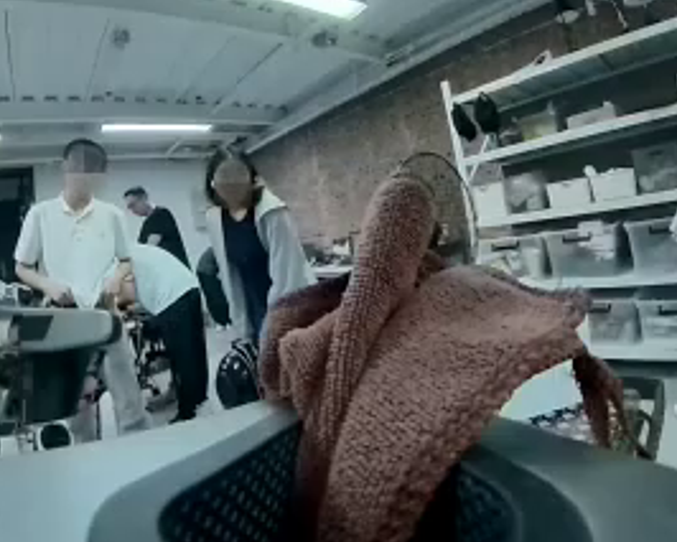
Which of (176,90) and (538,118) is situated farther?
(176,90)

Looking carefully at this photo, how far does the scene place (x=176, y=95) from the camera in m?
3.79

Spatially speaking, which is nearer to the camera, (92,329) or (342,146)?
(92,329)

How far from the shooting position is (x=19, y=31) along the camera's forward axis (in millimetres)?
1936

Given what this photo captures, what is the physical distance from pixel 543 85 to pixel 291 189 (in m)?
3.45

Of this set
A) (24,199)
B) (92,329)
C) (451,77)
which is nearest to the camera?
(92,329)

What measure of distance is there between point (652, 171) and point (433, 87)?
201.7cm

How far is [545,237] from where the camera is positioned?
2.03 meters

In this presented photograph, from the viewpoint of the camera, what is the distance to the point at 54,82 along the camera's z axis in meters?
2.83

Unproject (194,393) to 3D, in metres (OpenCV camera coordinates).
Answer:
(-0.887, 0.771, 2.310)

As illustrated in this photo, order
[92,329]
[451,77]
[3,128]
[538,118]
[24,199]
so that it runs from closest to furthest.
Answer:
[92,329], [538,118], [451,77], [3,128], [24,199]

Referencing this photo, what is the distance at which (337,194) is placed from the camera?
426.1 cm

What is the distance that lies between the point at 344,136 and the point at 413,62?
3.949ft

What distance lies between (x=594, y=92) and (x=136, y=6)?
3.01 m

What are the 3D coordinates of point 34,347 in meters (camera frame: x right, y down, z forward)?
(-0.228, 0.064, 0.250)

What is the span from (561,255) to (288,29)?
8.257 feet

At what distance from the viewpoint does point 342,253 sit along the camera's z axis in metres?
4.15

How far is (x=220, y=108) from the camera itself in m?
4.30

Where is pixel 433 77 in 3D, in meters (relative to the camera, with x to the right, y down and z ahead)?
(0.834, -1.677, 2.999)

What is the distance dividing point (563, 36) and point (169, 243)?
3.39m

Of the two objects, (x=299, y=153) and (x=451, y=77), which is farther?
(x=299, y=153)

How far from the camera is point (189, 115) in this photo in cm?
408.7

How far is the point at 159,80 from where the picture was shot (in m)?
3.31
